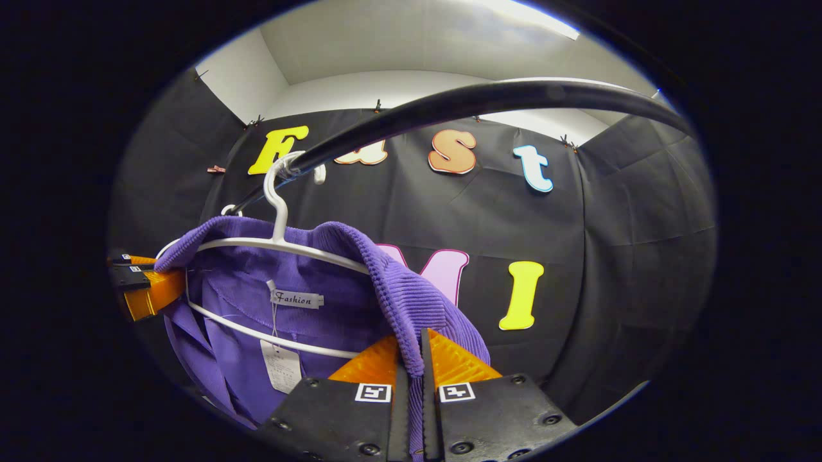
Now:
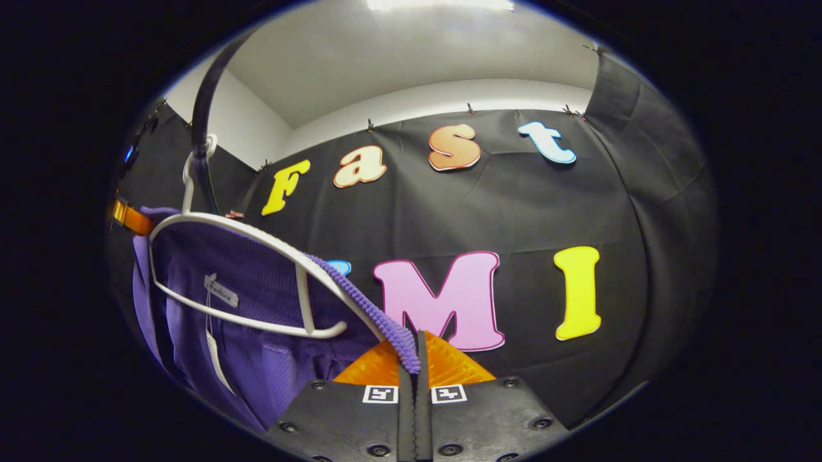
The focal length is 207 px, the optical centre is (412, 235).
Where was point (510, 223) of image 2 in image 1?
[483, 231]
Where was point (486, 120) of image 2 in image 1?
[488, 132]
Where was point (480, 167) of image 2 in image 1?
[471, 176]
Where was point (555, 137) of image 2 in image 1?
[542, 165]
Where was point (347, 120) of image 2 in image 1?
[352, 90]
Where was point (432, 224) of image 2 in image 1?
[420, 219]
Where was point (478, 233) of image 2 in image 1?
[456, 234]
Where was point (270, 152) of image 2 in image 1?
[261, 105]
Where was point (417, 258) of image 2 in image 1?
[403, 245]
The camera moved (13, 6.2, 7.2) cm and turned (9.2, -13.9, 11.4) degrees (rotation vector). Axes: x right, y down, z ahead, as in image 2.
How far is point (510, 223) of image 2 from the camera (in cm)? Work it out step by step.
Match in image 1: (483, 231)
Lens distortion: too large to triangulate
Depth by eye ≈ 54.2 cm
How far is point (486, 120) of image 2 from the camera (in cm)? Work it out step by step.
Match in image 1: (488, 132)
Lens distortion: too large to triangulate
Depth by eye ≈ 70.3 cm
